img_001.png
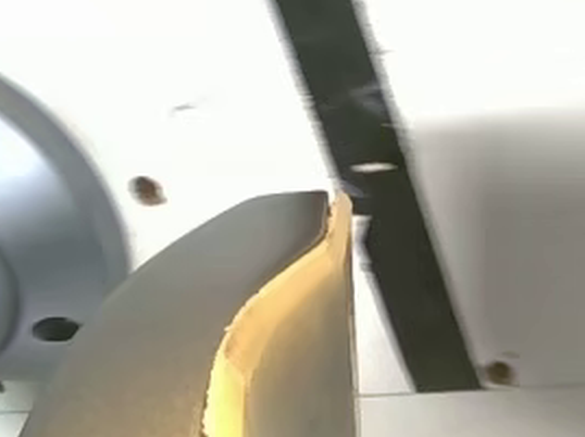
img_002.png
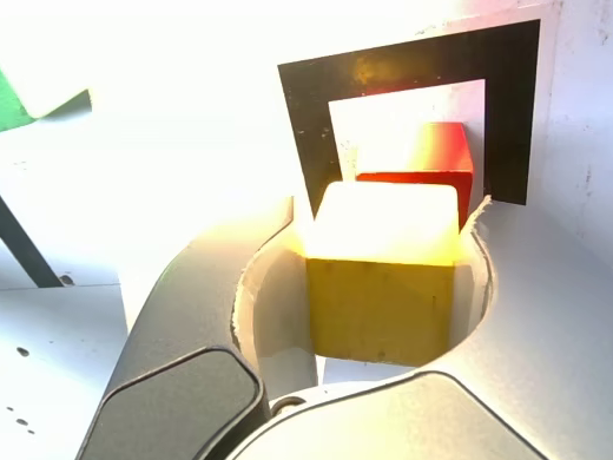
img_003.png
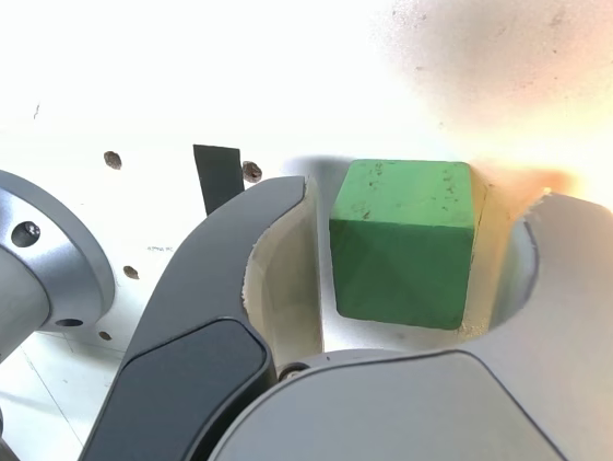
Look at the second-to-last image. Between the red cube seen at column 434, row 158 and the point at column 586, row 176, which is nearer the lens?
The red cube seen at column 434, row 158.
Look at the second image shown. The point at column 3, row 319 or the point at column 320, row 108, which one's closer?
The point at column 320, row 108.
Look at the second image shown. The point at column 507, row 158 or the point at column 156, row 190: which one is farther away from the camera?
The point at column 156, row 190.
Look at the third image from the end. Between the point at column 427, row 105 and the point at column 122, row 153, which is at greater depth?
The point at column 122, row 153.
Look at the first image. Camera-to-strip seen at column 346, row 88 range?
19.3 centimetres.
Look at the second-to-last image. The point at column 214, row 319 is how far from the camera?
7.9 centimetres.
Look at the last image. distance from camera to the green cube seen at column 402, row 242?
12.0 centimetres.
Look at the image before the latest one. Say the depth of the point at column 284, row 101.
19.5 centimetres.
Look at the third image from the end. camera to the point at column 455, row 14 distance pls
17.6 centimetres.
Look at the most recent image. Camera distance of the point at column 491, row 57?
12.5 centimetres.
